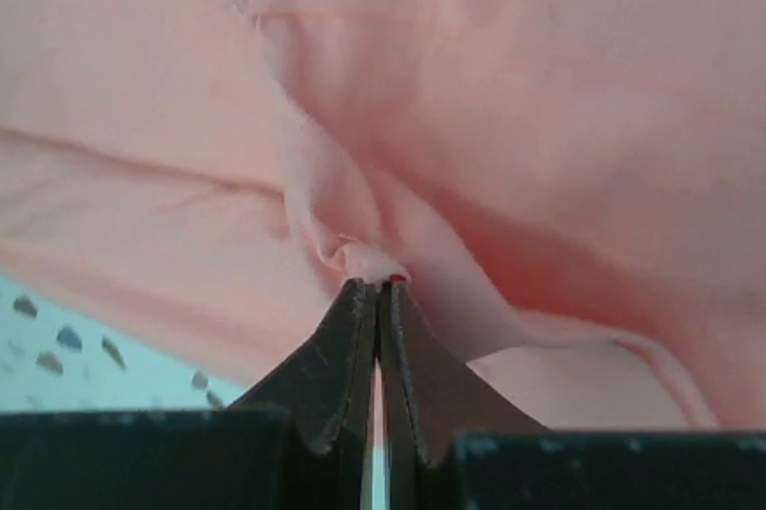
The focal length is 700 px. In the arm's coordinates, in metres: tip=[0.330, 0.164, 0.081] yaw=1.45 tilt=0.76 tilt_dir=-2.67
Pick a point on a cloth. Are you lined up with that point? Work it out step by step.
Cloth: pixel (569, 50)
Where the gripper would land if lowered vertically: (486, 219)
Offset right in the picture ≈ 0.020 m
Offset up in the picture ≈ 0.050 m
Picture right, in the arm's axes = (cos(yaw), sin(yaw)) = (cos(1.45), sin(1.45)) = (0.121, 0.993)
Picture up, in the arm's axes = (-sin(yaw), cos(yaw)) = (-0.993, 0.121)
Move = offset right × picture right + offset up × picture up = 0.020 × (0.121, 0.993) + 0.050 × (-0.993, 0.121) = (-0.047, 0.026) m
Target = tip + move = (0.330, 0.164) + (-0.047, 0.026) = (0.283, 0.190) m
Length of the move = √((-0.047)² + 0.026²) = 0.054 m
Lined up (within 0.02 m)? 0.054 ≥ 0.02, so no
